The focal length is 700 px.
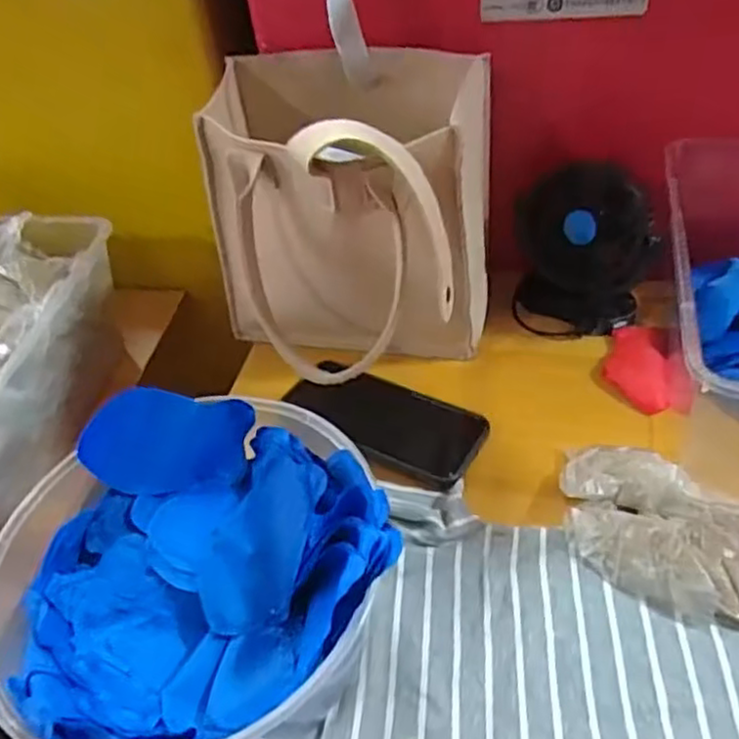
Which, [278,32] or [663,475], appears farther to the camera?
[278,32]

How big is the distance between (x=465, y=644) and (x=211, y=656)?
0.156m

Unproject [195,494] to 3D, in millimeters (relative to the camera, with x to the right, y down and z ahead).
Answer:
(-116, 84, 471)

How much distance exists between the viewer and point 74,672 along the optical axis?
38.6 centimetres

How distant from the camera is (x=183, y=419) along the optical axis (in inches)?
18.46

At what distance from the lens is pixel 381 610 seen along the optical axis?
460 mm

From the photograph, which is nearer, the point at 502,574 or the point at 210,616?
the point at 210,616

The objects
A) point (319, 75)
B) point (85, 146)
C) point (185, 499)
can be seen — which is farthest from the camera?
point (85, 146)

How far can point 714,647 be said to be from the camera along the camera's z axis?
42.4cm

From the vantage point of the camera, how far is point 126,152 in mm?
945

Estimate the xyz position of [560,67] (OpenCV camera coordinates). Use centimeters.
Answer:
(16.2, -25.5, 59.4)

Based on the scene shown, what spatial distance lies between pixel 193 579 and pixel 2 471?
22.5 centimetres

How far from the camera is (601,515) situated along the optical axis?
1.575 feet

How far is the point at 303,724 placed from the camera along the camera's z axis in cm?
40.9

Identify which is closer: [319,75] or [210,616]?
[210,616]

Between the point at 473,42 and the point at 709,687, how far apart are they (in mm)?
503

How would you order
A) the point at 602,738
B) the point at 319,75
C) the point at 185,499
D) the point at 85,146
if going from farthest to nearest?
the point at 85,146, the point at 319,75, the point at 185,499, the point at 602,738

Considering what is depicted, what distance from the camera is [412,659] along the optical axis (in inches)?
17.16

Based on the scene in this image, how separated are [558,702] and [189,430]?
284 mm

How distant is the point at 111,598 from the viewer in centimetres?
43.3

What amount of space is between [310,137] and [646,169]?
1.101ft

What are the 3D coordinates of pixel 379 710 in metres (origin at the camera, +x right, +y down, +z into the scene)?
(0.006, 0.202, 0.416)

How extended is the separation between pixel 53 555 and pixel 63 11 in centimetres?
65.8
